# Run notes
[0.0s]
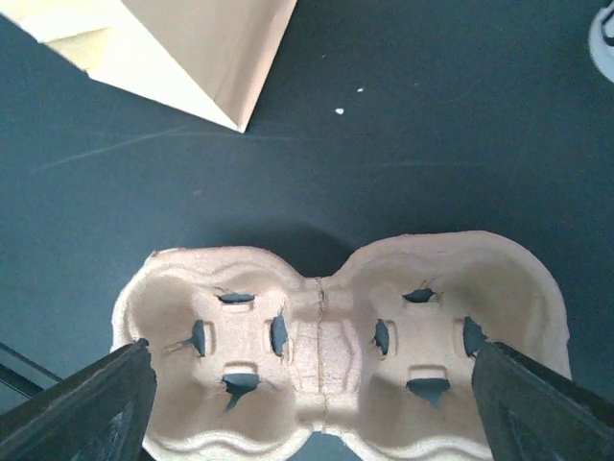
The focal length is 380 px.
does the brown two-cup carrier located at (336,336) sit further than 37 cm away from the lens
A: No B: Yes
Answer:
A: No
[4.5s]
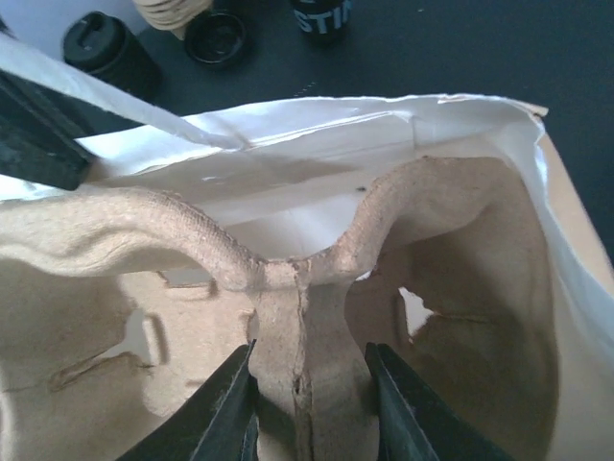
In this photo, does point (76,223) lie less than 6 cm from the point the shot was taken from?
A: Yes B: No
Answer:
B: No
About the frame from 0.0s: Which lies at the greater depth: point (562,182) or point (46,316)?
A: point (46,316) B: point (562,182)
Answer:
A: point (46,316)
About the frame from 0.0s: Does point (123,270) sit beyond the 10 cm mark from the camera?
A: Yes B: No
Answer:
A: Yes
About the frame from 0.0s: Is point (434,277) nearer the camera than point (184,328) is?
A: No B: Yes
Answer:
B: Yes
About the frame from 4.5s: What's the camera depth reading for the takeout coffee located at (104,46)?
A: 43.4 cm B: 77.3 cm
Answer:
A: 43.4 cm
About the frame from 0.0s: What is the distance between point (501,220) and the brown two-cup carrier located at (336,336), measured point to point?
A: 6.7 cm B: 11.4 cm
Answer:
B: 11.4 cm
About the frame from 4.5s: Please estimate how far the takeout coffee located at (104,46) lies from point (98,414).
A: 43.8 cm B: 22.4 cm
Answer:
A: 43.8 cm
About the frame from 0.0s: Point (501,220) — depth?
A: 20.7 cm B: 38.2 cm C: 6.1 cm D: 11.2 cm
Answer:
A: 20.7 cm
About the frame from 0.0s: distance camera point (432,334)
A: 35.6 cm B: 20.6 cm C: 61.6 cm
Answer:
B: 20.6 cm
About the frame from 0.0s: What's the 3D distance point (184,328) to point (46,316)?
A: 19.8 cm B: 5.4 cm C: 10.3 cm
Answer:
C: 10.3 cm
